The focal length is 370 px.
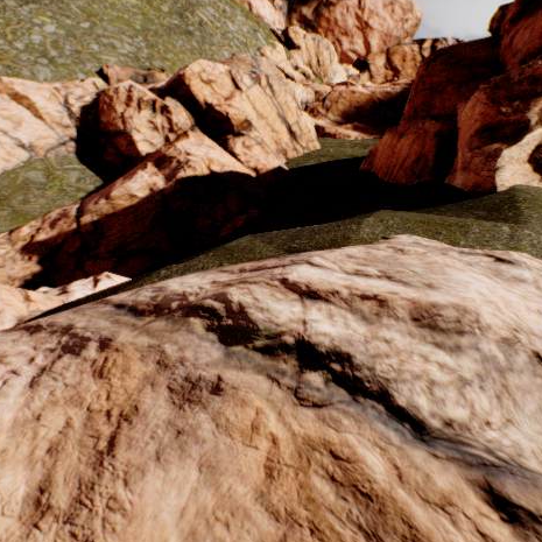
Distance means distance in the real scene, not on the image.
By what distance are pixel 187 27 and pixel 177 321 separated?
135ft

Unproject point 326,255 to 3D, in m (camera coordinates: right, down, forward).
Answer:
(0.48, -0.14, 3.13)

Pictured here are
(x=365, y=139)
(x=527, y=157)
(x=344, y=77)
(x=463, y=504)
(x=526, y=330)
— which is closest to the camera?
(x=463, y=504)

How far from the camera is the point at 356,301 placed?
2395 millimetres

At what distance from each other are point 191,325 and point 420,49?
70.4 metres

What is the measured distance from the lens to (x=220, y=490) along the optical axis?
1.39 m

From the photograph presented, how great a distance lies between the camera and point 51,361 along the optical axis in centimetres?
232

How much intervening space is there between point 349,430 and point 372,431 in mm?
101

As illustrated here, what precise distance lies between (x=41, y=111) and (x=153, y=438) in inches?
1009

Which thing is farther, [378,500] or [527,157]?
[527,157]

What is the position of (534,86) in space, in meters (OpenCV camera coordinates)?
(5.77, -4.02, 7.30)

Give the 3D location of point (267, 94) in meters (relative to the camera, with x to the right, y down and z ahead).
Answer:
(-0.20, -12.24, 24.81)

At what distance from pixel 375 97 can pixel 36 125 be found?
2905cm

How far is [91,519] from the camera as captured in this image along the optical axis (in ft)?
4.37

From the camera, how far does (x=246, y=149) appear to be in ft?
73.9

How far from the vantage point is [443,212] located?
672 cm

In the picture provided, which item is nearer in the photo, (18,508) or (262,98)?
(18,508)

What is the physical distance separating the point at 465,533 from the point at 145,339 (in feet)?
6.17

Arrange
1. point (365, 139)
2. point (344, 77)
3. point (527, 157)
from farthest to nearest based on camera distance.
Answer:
1. point (344, 77)
2. point (365, 139)
3. point (527, 157)

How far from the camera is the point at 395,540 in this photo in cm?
123

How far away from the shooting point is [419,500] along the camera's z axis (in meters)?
1.39

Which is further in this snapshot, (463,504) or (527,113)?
(527,113)

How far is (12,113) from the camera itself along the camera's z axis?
832 inches
